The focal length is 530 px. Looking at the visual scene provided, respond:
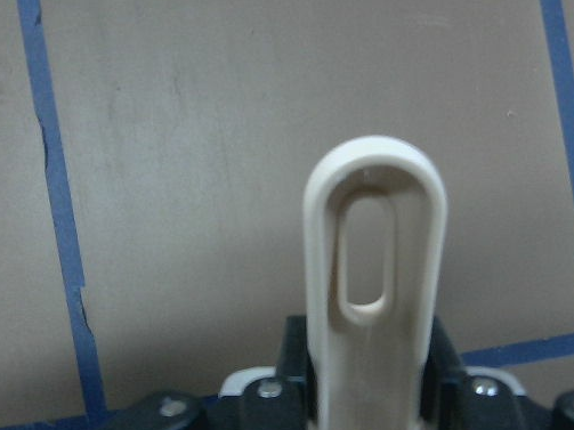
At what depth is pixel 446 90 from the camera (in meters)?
0.250

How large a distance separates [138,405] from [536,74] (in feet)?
0.758

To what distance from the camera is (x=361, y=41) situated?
25.5 centimetres

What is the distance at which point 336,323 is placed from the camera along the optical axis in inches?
5.97

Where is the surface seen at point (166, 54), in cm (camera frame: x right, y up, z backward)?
(-5.8, 7.8, -26.3)

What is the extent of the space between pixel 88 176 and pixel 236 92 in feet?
0.269

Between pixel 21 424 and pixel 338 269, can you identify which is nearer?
pixel 338 269

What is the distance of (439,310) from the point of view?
0.246 m

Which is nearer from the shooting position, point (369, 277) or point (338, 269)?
point (338, 269)

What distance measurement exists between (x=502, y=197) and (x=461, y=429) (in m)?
0.169

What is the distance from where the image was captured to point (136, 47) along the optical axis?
0.264 metres

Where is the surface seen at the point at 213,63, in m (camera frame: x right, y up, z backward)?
(-0.035, 0.073, -0.260)

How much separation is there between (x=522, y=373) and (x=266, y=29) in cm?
20.6

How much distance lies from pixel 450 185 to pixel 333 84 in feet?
0.241

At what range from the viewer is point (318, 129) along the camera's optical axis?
253mm

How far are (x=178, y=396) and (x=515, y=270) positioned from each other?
18.7 cm

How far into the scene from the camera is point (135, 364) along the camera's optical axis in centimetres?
25.1

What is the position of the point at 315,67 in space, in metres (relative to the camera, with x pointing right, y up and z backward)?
(0.014, 0.071, -0.255)

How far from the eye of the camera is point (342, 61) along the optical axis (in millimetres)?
254

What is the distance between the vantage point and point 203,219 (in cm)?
25.4

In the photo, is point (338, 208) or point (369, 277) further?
point (369, 277)
